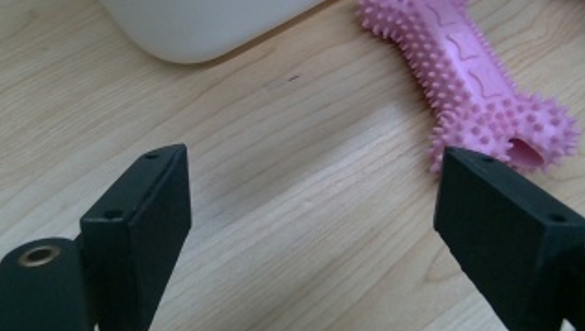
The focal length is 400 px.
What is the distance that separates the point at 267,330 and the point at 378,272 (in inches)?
1.87

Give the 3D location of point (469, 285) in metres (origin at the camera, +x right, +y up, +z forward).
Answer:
(0.068, -0.046, 0.159)

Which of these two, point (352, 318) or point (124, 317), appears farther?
point (352, 318)

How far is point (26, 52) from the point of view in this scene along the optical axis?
0.193 meters

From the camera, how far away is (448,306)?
0.509ft

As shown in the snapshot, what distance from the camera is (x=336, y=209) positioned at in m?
0.169

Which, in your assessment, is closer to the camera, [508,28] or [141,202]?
[141,202]

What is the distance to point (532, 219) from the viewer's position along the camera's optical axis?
0.072m

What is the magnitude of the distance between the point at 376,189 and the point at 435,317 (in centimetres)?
5.4

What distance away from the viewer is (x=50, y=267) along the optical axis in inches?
2.50

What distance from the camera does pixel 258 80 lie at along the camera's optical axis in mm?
196

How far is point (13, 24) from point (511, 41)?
10.34 inches

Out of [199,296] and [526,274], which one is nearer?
[526,274]

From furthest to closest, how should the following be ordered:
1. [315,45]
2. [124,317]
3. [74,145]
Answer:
[315,45]
[74,145]
[124,317]

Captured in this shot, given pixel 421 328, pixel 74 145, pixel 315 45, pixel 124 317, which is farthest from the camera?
pixel 315 45

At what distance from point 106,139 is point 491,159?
0.504 ft

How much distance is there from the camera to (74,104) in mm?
183

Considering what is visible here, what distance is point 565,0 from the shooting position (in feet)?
0.757

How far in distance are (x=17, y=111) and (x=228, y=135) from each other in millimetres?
99

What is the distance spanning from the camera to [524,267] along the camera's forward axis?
0.074 meters

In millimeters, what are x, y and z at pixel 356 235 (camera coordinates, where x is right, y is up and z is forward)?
(26, -28, 165)

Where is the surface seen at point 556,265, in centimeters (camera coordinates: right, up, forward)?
(4.5, -1.7, 7.1)

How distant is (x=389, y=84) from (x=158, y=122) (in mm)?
113
